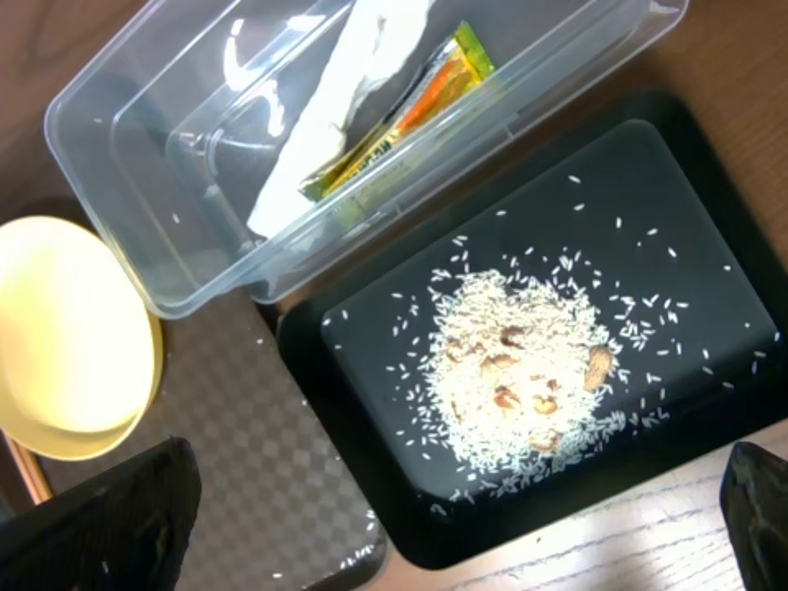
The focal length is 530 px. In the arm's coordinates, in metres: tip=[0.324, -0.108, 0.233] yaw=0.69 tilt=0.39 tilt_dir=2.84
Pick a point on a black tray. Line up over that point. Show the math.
Black tray: pixel (634, 166)
Where the gripper would land: (541, 312)
Gap right in the picture ≈ 0.050 m
Gap up in the picture ≈ 0.087 m
Picture right, in the arm's axes = (cos(yaw), sin(yaw)) = (cos(0.69), sin(0.69)) = (0.771, 0.637)
Picture up, in the arm's axes = (-sin(yaw), cos(yaw)) = (-0.637, 0.771)
Move = gap right × picture right + gap up × picture up = 0.050 × (0.771, 0.637) + 0.087 × (-0.637, 0.771) = (-0.017, 0.099) m
New position = tip + move = (0.324, -0.108) + (-0.017, 0.099) = (0.307, -0.009) m
Length of the move = √((-0.017)² + 0.099²) = 0.100 m
Lined up before the move (within 0.02 m)? 0.100 ≥ 0.02, so no
